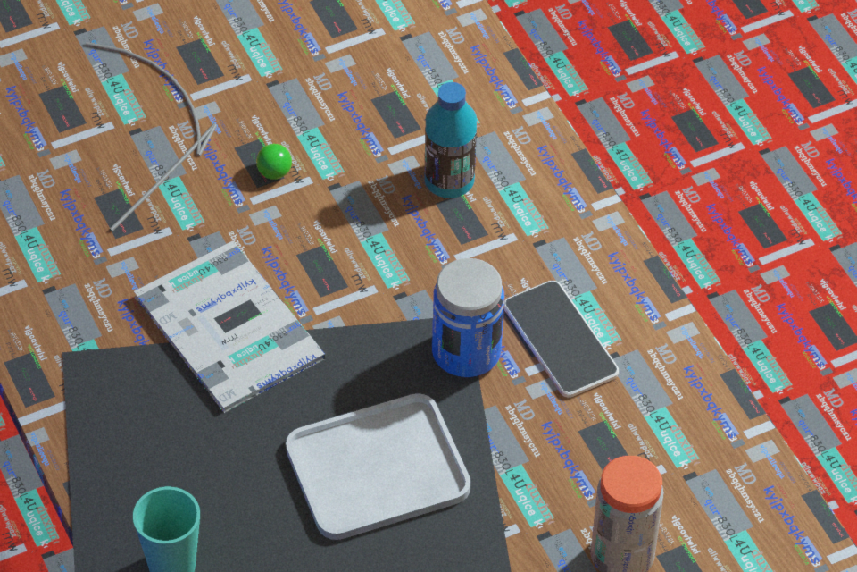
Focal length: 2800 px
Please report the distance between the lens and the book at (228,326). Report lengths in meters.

Approx. 2.99 m

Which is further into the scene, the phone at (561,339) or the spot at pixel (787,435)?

The spot at pixel (787,435)

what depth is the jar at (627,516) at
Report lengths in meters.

Approx. 2.72 m

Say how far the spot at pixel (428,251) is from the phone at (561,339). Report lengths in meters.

Approx. 0.19 m

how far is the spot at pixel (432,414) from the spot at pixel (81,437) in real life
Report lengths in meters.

Approx. 0.37 m

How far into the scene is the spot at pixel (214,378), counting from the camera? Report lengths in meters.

Approx. 2.95 m

